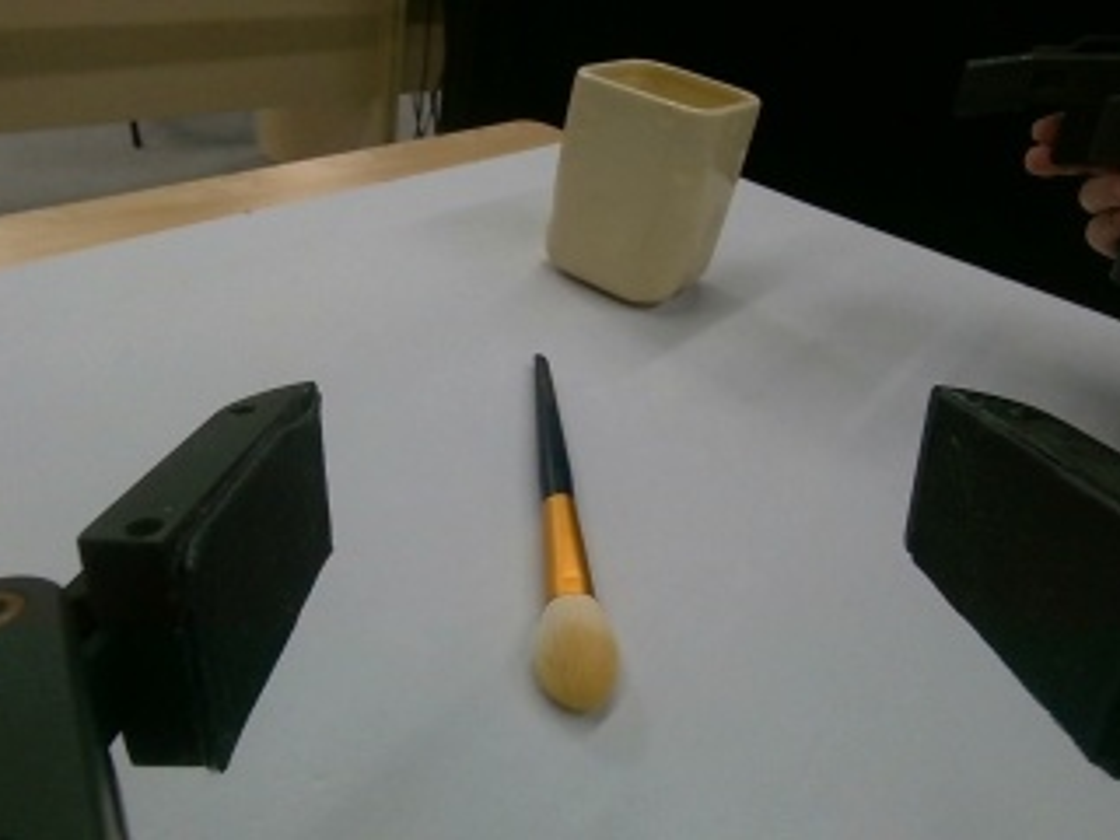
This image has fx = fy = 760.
With only the camera's flash as light, would the gold ferrule receive more flash light than the cup?
yes
Under the convention that brightness falls off with distance from the lens in a depth image, which object shows up more dimly, the cup or the gold ferrule?
the cup
